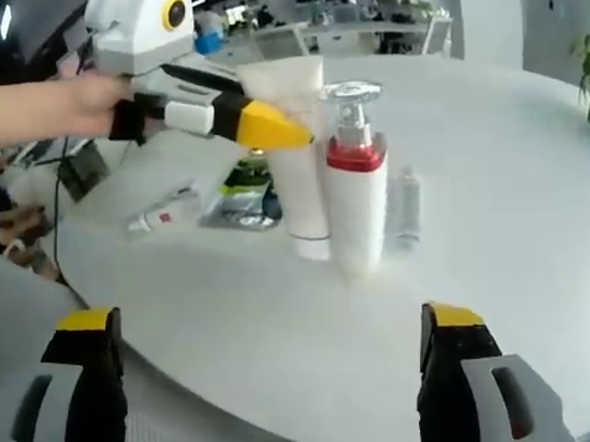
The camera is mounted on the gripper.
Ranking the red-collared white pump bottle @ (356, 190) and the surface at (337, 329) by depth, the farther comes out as the surface at (337, 329).
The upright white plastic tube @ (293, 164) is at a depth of 7.4 inches.
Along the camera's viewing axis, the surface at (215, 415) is 6.6 inches out.
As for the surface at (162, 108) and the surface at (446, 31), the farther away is the surface at (446, 31).
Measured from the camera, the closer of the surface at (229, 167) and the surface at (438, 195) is the surface at (438, 195).
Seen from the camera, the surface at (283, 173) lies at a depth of 7.8 inches.
